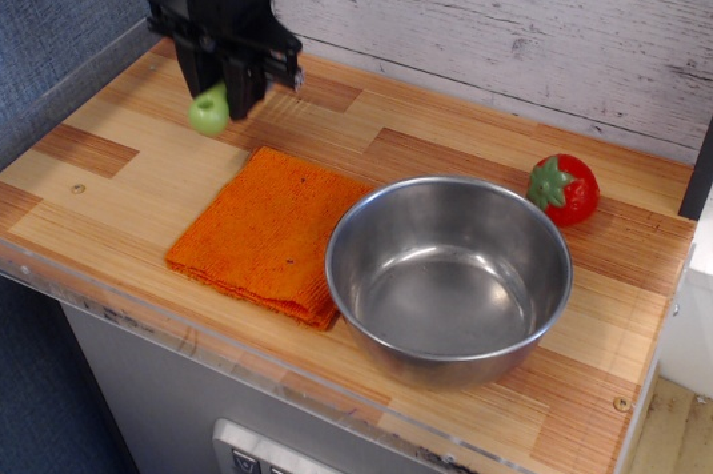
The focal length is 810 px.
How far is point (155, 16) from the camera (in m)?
0.476
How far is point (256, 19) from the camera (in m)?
0.453
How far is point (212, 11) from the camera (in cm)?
43.7
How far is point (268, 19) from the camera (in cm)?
45.4
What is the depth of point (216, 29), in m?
0.445
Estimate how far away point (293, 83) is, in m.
0.458
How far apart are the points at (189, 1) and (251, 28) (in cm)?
3.5
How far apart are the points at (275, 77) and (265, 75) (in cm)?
0.6
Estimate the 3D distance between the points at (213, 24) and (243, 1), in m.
0.020
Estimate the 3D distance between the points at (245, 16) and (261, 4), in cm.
1.5
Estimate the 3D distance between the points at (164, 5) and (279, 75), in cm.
7.5
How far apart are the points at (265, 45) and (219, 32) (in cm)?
2.8
